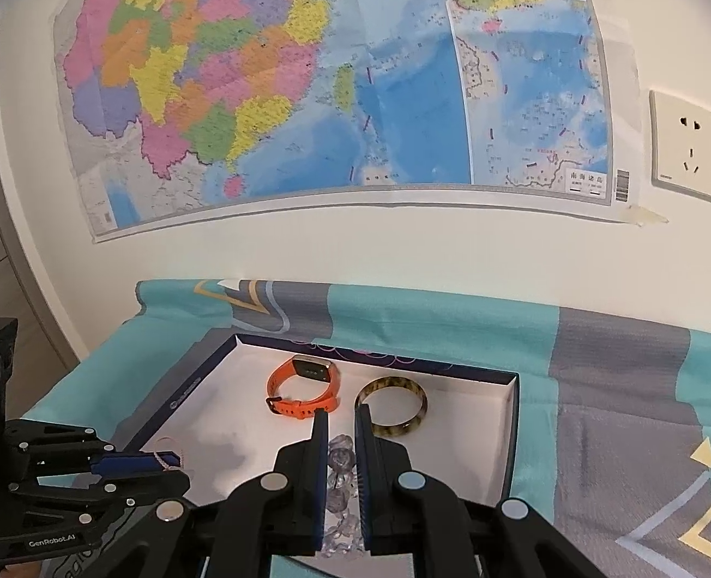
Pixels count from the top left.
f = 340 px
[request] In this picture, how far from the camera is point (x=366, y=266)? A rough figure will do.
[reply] 37 cm
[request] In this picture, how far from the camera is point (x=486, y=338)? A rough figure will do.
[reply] 32 cm
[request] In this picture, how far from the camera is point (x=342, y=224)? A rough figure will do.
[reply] 36 cm
